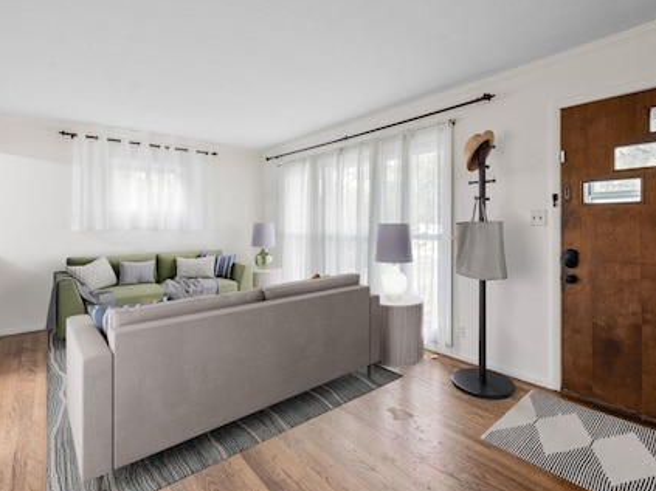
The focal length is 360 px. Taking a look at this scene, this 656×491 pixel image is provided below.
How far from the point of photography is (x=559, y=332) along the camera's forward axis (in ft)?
8.35

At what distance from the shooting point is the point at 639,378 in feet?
7.19

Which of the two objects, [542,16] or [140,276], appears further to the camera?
[140,276]

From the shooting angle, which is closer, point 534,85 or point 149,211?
point 534,85

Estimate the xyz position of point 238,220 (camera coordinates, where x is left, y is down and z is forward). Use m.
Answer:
(1.40, -0.42, 5.66)

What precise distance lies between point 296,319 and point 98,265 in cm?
308

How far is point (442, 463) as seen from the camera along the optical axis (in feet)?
6.14

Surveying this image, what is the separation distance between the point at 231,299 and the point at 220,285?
8.62 ft

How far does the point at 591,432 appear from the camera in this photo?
6.81 feet

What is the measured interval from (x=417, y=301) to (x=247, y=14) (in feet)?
8.09

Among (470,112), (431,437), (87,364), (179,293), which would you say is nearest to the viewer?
(87,364)

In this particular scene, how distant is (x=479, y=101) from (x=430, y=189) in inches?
34.4

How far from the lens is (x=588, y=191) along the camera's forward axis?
2332 mm

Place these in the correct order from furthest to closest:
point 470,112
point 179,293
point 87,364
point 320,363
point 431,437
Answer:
point 179,293 → point 470,112 → point 320,363 → point 431,437 → point 87,364

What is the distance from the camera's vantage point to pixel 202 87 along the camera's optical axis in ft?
10.2

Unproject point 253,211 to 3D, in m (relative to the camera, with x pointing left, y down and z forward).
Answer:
(1.19, -0.58, 5.82)

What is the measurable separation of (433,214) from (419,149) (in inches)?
26.0

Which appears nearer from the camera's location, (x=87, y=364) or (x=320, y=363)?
(x=87, y=364)

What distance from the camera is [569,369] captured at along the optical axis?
2508mm

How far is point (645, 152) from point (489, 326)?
5.40 feet

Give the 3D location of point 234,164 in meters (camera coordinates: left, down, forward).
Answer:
(1.43, -1.28, 5.54)

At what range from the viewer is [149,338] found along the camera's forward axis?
180 cm

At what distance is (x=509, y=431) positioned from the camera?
2118 mm
